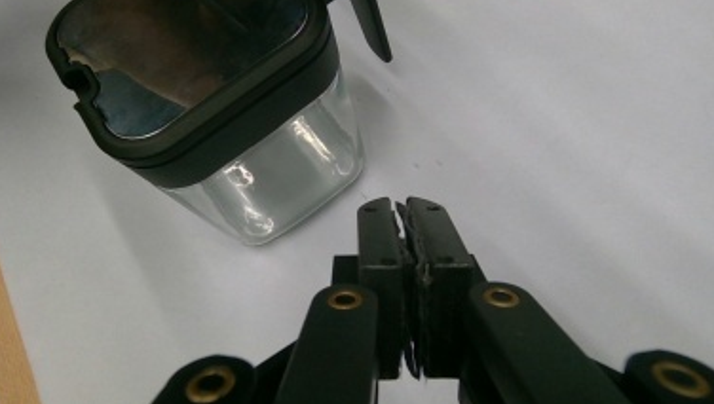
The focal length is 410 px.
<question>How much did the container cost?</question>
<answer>Can't tell from the photo.</answer>
<question>Depth estimate for the jar at (266, 175), please.</question>
<answer>6 inches</answer>
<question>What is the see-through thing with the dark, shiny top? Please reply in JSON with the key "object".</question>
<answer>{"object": "clear container with a black lid"}</answer>
<question>Which is farther out, the surface at (420, 319) or the surface at (599, 36)?</question>
<answer>the surface at (599, 36)</answer>
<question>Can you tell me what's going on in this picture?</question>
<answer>A closed black robotic gripper points toward a clear container with a black, shiny-topped lid on a white surface.</answer>
<question>Between the surface at (435, 306) and the surface at (283, 234), what's the distance?</question>
<answer>5 inches</answer>
